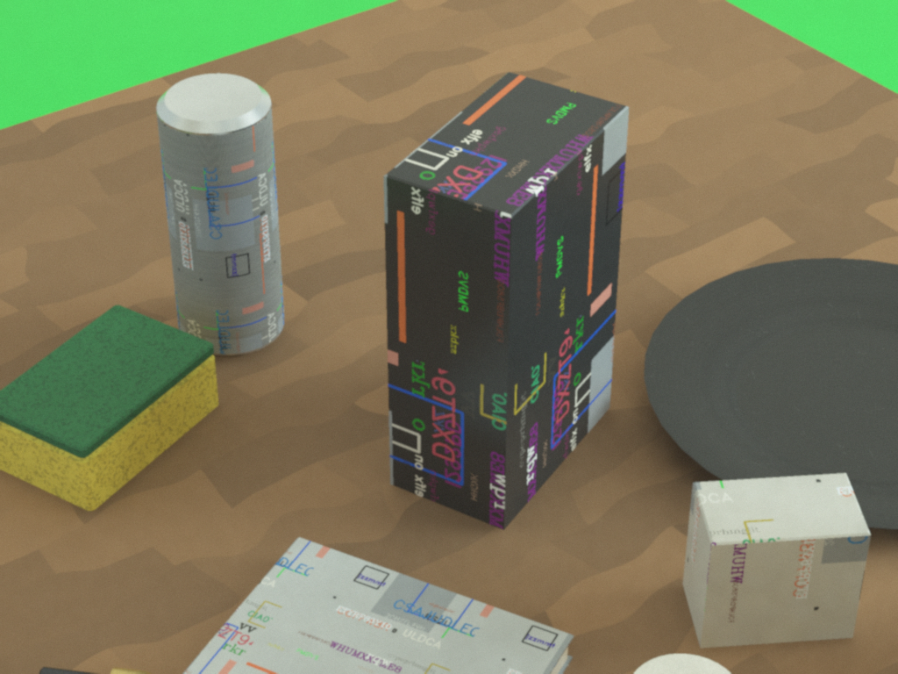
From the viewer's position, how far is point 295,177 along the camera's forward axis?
3.595 feet

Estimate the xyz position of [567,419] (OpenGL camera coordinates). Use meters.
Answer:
(0.054, -0.038, -0.883)

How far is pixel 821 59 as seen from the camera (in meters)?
1.209

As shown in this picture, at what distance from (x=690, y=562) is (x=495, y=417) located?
102 millimetres

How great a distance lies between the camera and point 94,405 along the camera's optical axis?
869 mm

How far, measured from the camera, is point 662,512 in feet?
2.848

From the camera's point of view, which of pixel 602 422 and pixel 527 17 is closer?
pixel 602 422

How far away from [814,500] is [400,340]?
18.6 centimetres

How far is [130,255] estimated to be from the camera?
1032 millimetres

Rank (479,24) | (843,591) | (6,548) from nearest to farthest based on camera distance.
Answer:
(843,591) < (6,548) < (479,24)

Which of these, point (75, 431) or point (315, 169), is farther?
point (315, 169)

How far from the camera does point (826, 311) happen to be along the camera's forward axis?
0.980 m

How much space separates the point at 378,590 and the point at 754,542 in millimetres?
158

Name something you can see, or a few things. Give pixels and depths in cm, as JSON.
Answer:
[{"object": "can", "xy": [223, 211], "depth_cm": 90.5}, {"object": "sponge", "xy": [104, 405], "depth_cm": 86.9}]

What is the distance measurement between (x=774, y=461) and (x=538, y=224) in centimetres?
18.2

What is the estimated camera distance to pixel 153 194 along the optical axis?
108.1cm

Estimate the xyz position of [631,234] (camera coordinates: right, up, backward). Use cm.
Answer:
(9.9, 5.5, -104.9)

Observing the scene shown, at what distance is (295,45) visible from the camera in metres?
1.223
